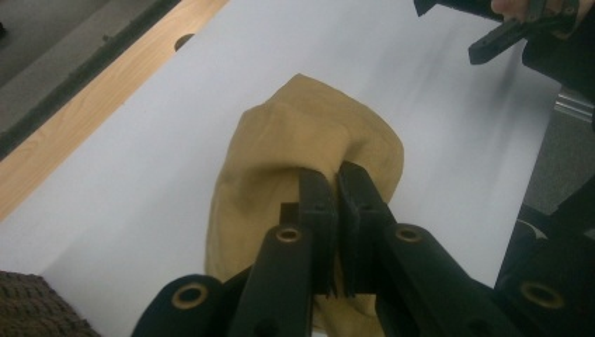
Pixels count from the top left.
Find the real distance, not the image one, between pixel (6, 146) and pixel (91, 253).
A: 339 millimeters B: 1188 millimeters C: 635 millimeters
B: 1188 millimeters
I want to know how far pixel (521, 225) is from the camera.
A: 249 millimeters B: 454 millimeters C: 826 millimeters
B: 454 millimeters
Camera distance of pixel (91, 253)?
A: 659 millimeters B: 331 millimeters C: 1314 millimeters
B: 331 millimeters
